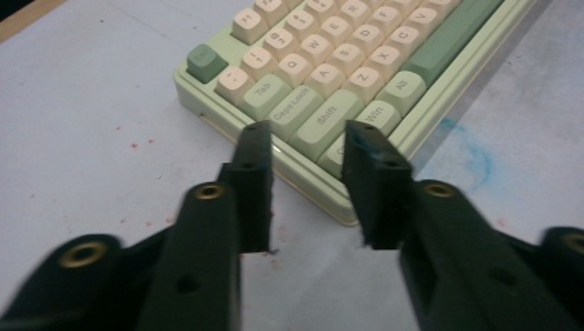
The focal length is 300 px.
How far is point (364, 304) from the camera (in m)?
0.132
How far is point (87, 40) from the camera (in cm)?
27.2
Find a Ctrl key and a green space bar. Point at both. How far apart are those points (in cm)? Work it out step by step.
Ctrl key: at (205, 64), depth ≈ 17.2 cm
Green space bar: at (453, 35), depth ≈ 16.3 cm
Gap in the image plane ≈ 13.9 cm
Depth gap = 17.2 - 16.3 = 0.9 cm
Straight-line distance = √(gap in the image plane² + depth gap²) = √(13.9² + 0.9²) = 13.9 cm
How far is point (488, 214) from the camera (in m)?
0.142
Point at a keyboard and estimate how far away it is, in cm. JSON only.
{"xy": [313, 64], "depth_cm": 17.0}
